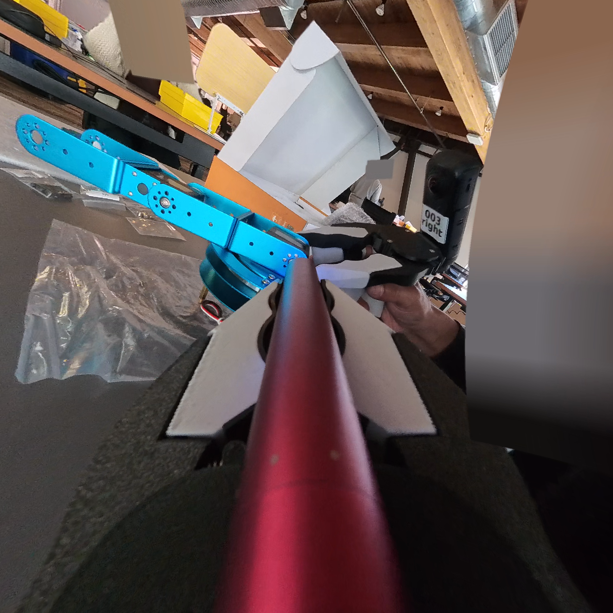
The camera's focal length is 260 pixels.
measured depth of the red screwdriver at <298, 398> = 57 mm
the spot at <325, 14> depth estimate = 4880 mm
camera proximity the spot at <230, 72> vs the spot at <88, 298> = the spot at <88, 298>
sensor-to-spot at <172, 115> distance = 1050 mm
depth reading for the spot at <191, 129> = 1084 mm
